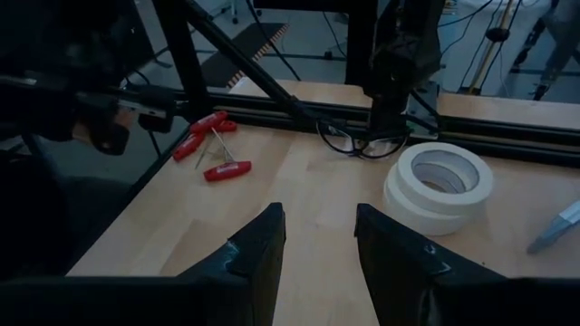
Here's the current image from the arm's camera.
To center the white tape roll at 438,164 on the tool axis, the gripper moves 0.19 meters to the right and 0.09 meters down.
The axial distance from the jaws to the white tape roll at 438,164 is 0.28 meters.
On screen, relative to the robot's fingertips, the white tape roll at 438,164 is higher.
